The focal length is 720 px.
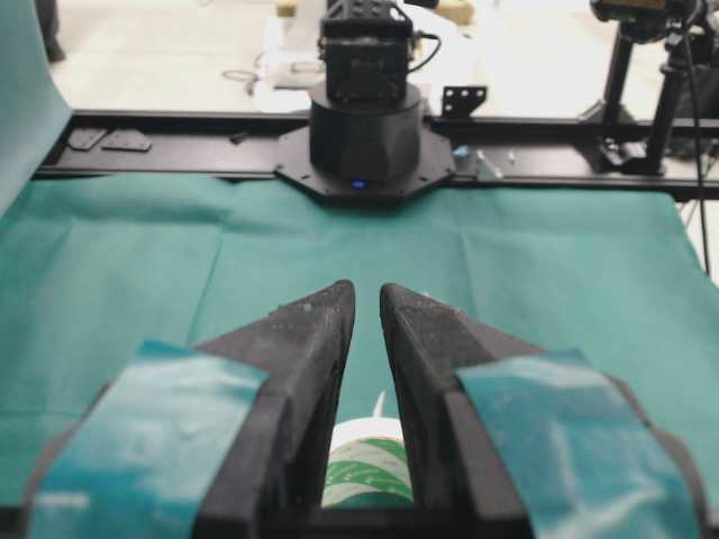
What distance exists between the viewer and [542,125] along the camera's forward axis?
37.02 inches

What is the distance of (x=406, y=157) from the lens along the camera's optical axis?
2.596ft

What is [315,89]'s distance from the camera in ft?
2.620

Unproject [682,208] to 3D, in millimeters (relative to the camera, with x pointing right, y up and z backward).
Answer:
(373, 62, -789)

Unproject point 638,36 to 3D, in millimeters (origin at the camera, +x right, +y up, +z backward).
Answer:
(241, 187, -585)

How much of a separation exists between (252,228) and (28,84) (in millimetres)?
340

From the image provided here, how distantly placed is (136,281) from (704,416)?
1.567 feet

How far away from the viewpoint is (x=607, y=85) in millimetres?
929

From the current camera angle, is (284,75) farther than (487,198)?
Yes

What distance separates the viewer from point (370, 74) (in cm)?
75.4

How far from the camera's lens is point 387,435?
1.391 feet

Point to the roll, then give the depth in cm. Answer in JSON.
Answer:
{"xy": [365, 459], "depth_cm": 43.0}

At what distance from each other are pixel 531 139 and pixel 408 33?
276 mm

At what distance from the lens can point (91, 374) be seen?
0.542 metres

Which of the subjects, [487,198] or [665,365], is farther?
[487,198]

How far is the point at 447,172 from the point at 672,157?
332 mm

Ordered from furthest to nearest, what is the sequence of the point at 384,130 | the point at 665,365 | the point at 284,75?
the point at 284,75 → the point at 384,130 → the point at 665,365

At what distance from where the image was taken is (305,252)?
27.18 inches
